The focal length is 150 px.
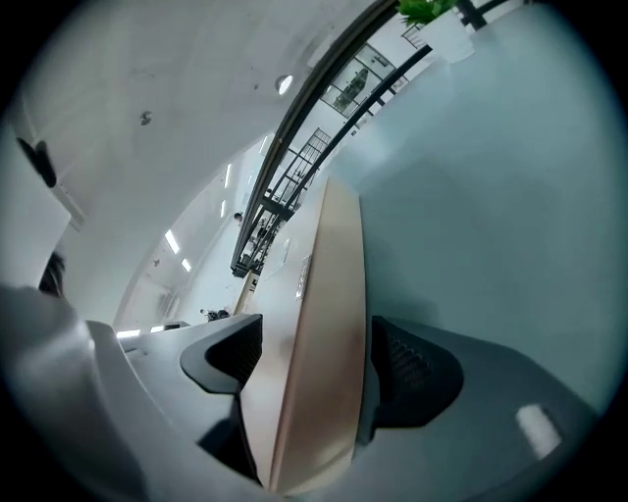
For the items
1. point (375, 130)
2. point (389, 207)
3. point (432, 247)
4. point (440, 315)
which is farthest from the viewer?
point (375, 130)

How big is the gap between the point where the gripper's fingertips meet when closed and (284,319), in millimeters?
16

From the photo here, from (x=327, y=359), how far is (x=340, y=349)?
12mm

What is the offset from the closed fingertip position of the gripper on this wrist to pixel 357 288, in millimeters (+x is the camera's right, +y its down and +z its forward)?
(42, -18, 9)

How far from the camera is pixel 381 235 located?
0.141 meters

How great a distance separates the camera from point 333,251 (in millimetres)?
132

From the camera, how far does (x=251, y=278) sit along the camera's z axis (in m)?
1.532

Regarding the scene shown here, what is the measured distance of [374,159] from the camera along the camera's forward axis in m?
0.232

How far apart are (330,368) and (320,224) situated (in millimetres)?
118

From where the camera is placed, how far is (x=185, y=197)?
1.903m

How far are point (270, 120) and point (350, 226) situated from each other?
231.67 inches

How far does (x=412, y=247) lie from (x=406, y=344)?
0.234 feet

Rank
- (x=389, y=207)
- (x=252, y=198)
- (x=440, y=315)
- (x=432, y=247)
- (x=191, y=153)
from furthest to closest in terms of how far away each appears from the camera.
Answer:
(x=191, y=153) → (x=252, y=198) → (x=389, y=207) → (x=432, y=247) → (x=440, y=315)

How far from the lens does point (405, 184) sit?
0.140 meters

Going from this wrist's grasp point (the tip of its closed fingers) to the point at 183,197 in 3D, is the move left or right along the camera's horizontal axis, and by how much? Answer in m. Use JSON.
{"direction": "left", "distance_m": 2.091}

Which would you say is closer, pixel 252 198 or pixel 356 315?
pixel 356 315

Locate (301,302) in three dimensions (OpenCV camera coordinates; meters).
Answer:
(-0.008, 0.037, 0.092)

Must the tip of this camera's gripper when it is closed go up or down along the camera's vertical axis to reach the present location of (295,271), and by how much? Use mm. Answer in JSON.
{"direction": "up", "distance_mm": 29}

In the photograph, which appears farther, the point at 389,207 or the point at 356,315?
the point at 389,207

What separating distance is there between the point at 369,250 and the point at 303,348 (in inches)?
4.24

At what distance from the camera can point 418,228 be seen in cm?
10.6

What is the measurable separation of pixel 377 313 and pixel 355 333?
2.4 centimetres

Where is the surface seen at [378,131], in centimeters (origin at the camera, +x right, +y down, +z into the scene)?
(14.6, -26.0, 27.4)

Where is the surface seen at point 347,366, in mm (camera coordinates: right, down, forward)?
(21, 75, 76)

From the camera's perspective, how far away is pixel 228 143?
8.924 feet

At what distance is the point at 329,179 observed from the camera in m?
0.189
